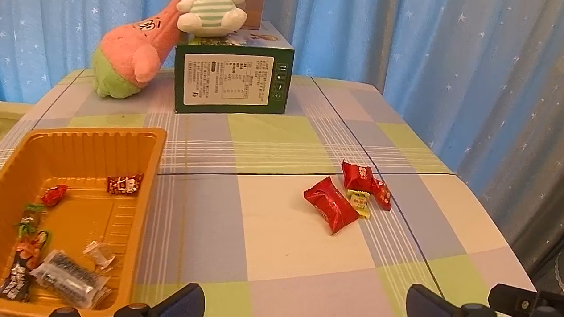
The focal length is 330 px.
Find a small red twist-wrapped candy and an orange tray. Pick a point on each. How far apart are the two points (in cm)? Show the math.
Small red twist-wrapped candy: pixel (323, 195), depth ≈ 41.2 cm
Orange tray: pixel (78, 158), depth ≈ 37.1 cm
Difference in the image plane ≈ 33.4 cm
Depth difference = 41.2 - 37.1 = 4.1 cm
Straight-line distance = √(difference in the image plane² + depth difference²) = √(33.4² + 4.1²) = 33.7 cm
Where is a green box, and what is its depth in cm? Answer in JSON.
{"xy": [236, 72], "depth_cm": 53.3}
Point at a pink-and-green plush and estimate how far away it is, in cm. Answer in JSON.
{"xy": [130, 54], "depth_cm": 50.5}
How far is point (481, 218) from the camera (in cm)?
49.4
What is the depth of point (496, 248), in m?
0.444
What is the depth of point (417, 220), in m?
0.460
